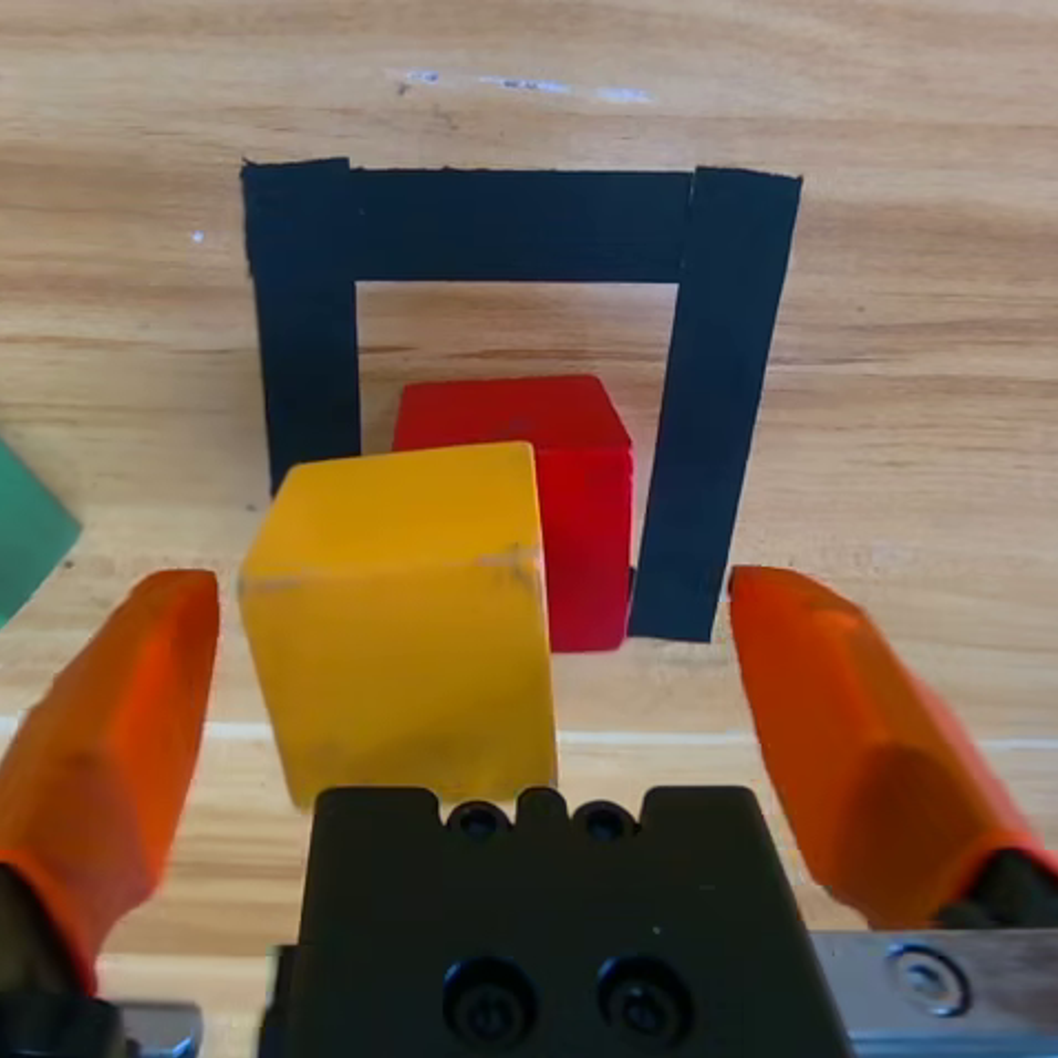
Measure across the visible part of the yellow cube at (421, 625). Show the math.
Real span ~ 3.8 cm
Opposite edges: (246, 636), (548, 618)
Apparent span = sqrt((548 - 246)**2 + (636 - 618)**2) = 303 px
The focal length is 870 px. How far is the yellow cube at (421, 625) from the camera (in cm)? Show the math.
Depth = focal length * real span / apparent span = 870 * 3.8 / 303 = 10.9 cm
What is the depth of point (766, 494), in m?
0.19
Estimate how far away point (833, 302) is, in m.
0.17
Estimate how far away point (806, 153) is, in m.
0.15
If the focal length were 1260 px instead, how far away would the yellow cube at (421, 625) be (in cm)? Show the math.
Depth = focal length * real span / apparent span = 1260 * 3.8 / 303 = 15.8 cm
